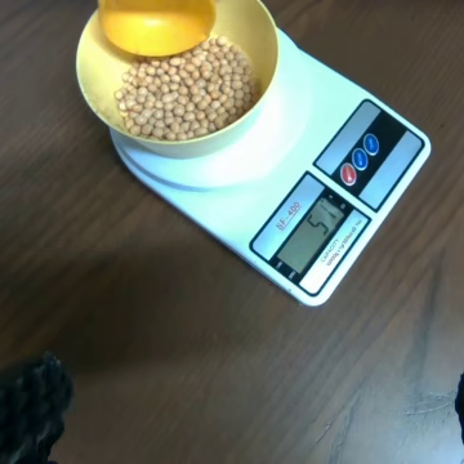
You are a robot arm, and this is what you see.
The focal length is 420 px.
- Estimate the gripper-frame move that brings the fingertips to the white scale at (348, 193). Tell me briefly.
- It's 5.5 cm right, 3.0 cm down and 19.8 cm forward.
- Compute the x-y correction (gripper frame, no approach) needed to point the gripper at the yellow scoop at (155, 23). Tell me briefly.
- Shift 7.0 cm left and 7.5 cm up.
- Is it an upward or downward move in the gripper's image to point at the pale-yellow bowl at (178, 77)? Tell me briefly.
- Up, in the image.
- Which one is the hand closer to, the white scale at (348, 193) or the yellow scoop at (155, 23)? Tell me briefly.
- Should be the white scale.
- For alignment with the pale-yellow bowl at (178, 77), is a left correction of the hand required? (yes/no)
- yes
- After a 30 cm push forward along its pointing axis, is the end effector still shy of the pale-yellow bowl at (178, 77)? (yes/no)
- no
